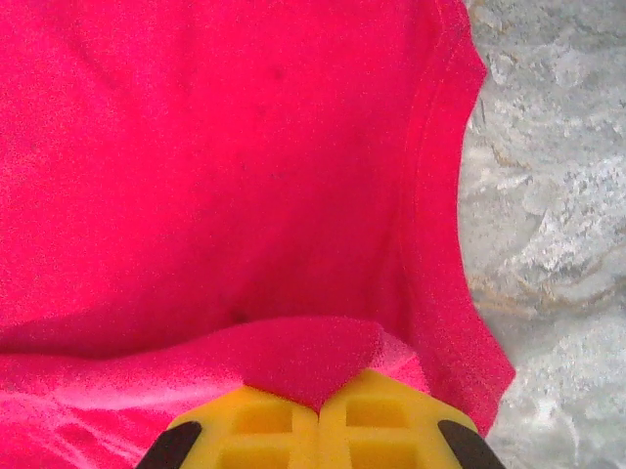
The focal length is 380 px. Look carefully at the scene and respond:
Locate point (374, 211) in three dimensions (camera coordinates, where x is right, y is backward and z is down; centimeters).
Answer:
(3.0, -19.1, -1.2)

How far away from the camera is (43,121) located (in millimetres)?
194

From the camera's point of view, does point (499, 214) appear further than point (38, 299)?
No

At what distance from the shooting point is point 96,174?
197 mm

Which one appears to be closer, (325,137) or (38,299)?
(325,137)

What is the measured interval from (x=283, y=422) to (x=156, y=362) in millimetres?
149

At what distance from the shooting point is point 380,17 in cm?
17.2

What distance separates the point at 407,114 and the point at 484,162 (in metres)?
0.04

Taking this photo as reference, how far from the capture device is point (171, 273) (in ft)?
0.66

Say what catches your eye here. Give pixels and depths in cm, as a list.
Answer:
- fabric (313, 362): 8.5 cm

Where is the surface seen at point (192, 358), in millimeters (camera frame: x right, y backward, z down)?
(-61, -190, 62)

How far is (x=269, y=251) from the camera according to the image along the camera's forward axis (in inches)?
7.72

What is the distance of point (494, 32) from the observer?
0.561 feet

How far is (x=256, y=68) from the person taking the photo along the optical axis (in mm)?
183

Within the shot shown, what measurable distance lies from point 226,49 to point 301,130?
5.3cm

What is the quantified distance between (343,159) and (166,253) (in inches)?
4.09

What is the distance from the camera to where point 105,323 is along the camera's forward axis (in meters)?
0.21
